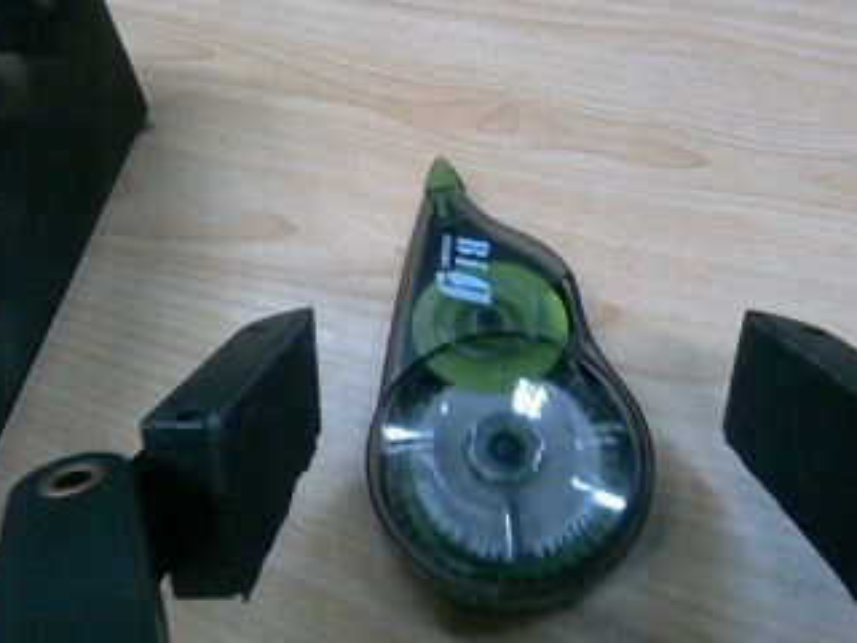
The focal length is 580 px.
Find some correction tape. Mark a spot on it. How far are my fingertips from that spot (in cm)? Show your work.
Where the fingertips would meet: pixel (511, 355), depth ≈ 11.2 cm
Correction tape: pixel (510, 462), depth ≈ 9.8 cm
Forward = object depth − fingertip depth = 9.8 − 11.2 = -1.4 cm
Right of the fingertips ≈ -0.1 cm
Down from the fingertips ≈ 1.7 cm
Straight-line distance = √(forward² + right² + down²) = √((-1.4)² + (-0.1)² + 1.7²) = 2.2 cm
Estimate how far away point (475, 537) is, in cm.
9.3
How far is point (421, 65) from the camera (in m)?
0.19
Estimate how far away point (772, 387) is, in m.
0.08
